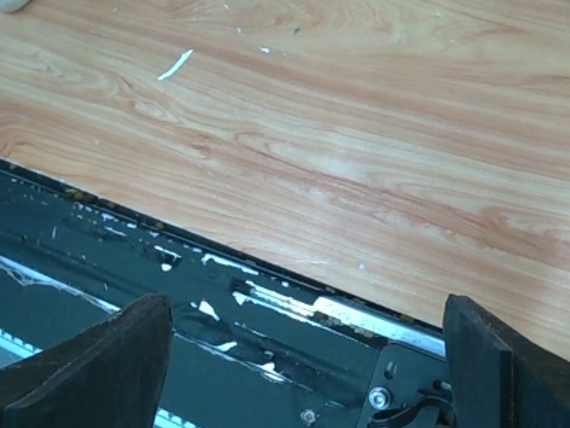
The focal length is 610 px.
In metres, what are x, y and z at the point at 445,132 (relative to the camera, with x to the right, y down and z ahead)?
(0.101, -0.050, 0.375)

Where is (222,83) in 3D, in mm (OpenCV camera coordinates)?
(-43, -93, 438)

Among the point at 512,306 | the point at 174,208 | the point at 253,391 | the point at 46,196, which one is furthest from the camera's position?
the point at 46,196

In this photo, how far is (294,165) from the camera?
0.41 meters

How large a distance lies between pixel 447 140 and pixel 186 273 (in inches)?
7.98

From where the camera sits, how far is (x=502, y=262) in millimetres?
356

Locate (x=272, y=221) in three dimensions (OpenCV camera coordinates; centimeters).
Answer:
(-0.8, 0.5, 41.6)

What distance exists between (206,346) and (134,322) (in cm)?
31.4

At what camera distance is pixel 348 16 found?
1.327 feet

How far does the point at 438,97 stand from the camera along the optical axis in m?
0.38

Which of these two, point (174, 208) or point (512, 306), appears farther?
point (174, 208)

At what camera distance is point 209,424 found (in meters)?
0.42

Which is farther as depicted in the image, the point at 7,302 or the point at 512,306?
the point at 7,302

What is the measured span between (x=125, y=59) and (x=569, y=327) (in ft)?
1.19

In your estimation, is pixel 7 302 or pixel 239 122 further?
pixel 7 302

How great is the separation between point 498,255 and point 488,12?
0.491 ft

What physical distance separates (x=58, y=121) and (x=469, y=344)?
1.455ft

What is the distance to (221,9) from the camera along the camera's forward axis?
1.451ft

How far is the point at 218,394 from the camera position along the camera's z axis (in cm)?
42.2

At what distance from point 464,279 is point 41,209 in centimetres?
32.9

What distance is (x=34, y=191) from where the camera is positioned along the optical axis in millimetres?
498

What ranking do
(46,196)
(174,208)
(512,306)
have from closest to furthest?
(512,306), (174,208), (46,196)

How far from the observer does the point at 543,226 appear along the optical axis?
349 mm
